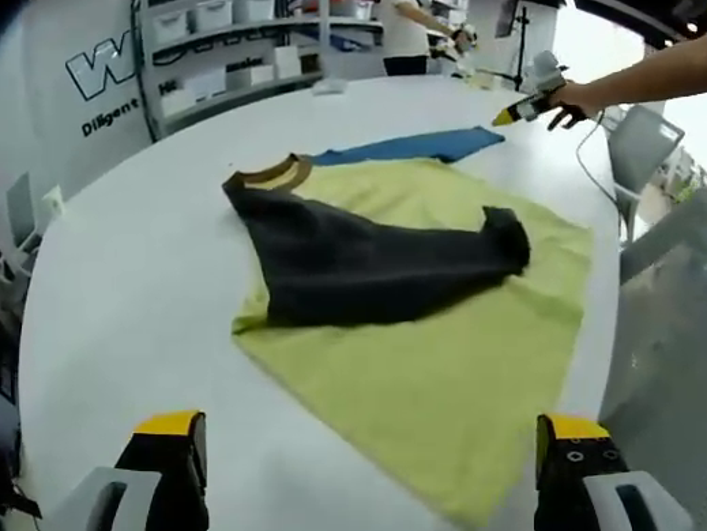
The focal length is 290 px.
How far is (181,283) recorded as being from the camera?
254mm

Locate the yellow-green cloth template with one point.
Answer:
(466, 360)

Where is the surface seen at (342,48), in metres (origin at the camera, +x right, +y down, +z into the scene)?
(-0.190, -2.633, 2.775)

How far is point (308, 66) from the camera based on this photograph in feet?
8.031

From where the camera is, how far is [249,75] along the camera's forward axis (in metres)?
1.870

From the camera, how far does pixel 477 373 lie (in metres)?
0.174

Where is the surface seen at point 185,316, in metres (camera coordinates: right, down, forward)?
(-0.150, 0.042, 0.224)

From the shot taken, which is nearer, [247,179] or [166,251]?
[166,251]

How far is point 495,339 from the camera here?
0.630 feet

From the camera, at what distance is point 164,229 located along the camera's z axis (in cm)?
33.1

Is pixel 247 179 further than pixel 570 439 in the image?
Yes

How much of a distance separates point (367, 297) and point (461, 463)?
0.440 feet

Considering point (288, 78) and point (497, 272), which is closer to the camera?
point (497, 272)

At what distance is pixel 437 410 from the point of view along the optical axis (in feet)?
0.520

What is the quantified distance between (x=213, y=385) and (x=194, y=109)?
84.18 inches

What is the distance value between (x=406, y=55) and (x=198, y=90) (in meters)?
1.533

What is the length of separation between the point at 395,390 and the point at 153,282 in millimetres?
266

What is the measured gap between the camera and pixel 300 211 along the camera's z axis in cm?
27.0
